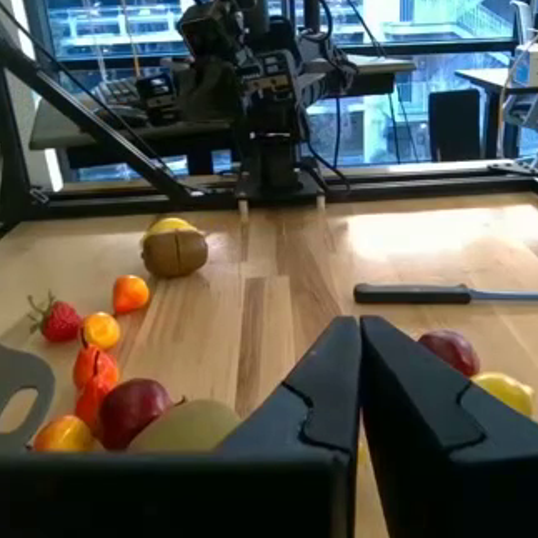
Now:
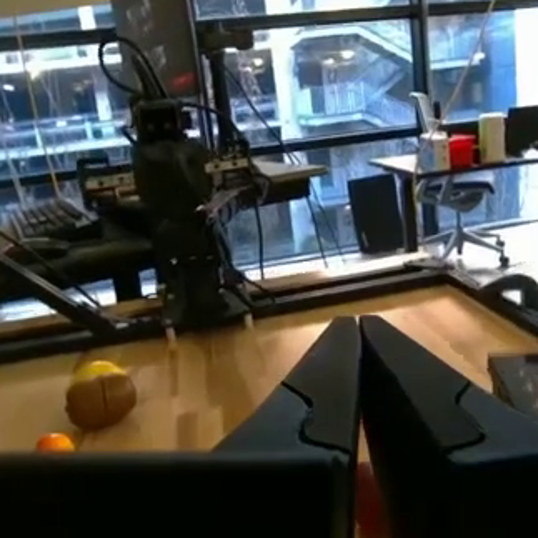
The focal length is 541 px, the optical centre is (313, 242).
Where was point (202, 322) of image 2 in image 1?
[275, 198]
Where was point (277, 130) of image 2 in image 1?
[359, 36]
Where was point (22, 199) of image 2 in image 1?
[105, 78]
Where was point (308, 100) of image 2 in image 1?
[397, 6]
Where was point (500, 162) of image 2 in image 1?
out of view
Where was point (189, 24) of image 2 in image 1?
out of view
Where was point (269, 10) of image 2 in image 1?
out of view
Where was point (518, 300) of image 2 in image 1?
out of view
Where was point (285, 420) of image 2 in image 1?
on the gripper
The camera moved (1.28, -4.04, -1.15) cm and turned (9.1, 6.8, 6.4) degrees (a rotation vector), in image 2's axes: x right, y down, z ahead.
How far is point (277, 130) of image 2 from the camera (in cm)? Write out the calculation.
Same point in image 1: (359, 36)
Lens distortion: small
Corrected for the turn = (359, 36) rotated by (-9.1, -6.8, -6.4) degrees = (277, 129)
Parallax in y = 129 - 130 = -1 px, too small to triangulate
Depth ≈ 378.2 cm
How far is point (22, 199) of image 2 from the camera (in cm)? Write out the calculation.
Same point in image 1: (105, 78)
Lens distortion: small
Corrected for the turn = (105, 78) rotated by (-9.1, -6.8, -6.4) degrees = (23, 190)
Parallax in y = 190 - 199 = -9 px, too small to triangulate
Depth ≈ 347.9 cm
